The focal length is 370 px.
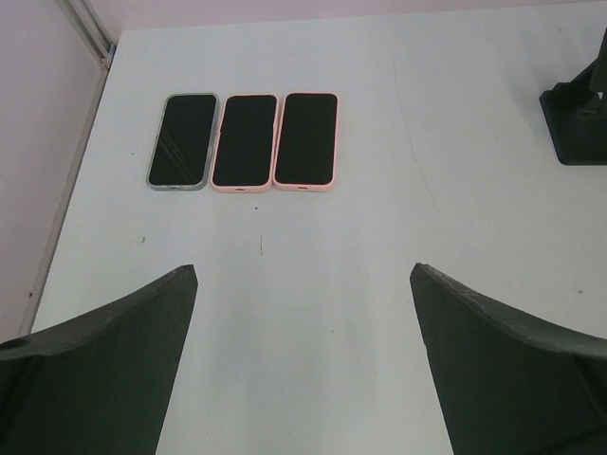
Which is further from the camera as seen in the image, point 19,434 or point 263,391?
point 263,391

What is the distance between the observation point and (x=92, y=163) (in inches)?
18.90

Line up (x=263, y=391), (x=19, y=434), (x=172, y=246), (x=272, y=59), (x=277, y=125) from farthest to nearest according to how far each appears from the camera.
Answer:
(x=272, y=59) > (x=277, y=125) > (x=172, y=246) > (x=263, y=391) > (x=19, y=434)

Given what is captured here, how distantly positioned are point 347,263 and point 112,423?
327 millimetres

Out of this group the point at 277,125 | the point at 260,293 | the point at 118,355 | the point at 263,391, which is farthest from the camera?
the point at 277,125

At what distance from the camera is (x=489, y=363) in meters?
0.086

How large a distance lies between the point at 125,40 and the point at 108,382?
0.648 meters

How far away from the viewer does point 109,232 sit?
17.09 inches

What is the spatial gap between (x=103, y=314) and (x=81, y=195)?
429mm

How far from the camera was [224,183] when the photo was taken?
1.460 ft

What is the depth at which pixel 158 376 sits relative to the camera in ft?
0.376

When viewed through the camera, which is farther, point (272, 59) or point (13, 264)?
point (272, 59)

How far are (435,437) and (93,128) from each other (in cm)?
55.3

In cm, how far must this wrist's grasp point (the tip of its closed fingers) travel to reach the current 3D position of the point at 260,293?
25.3

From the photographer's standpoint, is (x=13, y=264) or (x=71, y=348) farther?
(x=13, y=264)

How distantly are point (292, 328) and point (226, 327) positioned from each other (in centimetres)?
6.8

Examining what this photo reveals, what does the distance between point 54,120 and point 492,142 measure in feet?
1.922

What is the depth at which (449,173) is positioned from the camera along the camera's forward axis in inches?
17.55

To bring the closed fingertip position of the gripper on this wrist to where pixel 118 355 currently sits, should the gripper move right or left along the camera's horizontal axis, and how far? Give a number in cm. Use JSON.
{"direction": "left", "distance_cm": 4.5}

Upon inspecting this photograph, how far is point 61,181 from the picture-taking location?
0.511 metres

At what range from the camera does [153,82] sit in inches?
21.19

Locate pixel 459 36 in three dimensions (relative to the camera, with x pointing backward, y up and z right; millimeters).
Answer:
(-549, 291, 229)

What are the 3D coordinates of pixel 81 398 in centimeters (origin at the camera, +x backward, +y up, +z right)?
(-7.6, -3.5, -4.7)

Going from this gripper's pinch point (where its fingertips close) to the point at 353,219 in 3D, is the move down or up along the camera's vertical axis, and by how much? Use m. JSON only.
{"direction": "up", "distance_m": 0.030}

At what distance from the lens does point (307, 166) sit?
45.0cm

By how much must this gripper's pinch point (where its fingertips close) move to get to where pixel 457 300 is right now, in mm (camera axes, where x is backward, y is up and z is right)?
(43, -2, 45)

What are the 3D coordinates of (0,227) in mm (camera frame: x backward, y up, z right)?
(-415, 3, -347)
